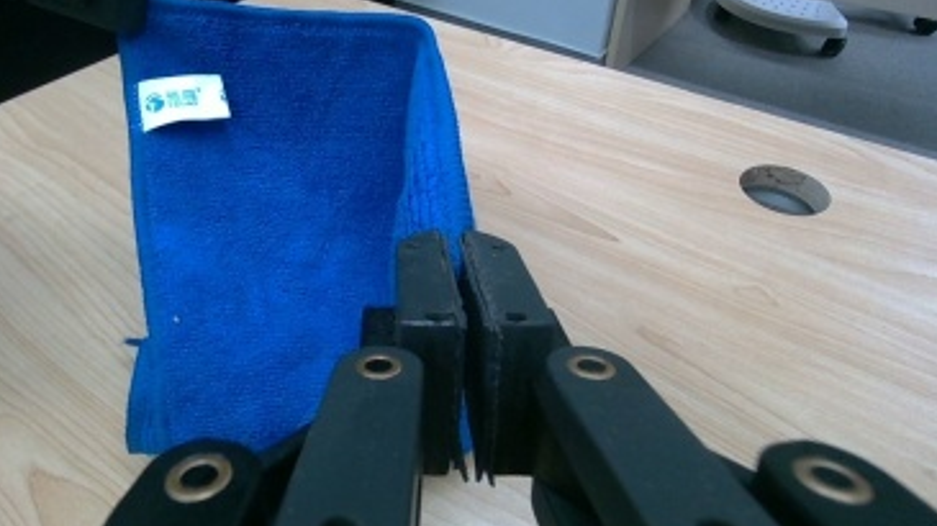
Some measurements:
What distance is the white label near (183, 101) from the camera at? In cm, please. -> 21.8
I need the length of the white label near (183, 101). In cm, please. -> 3.3
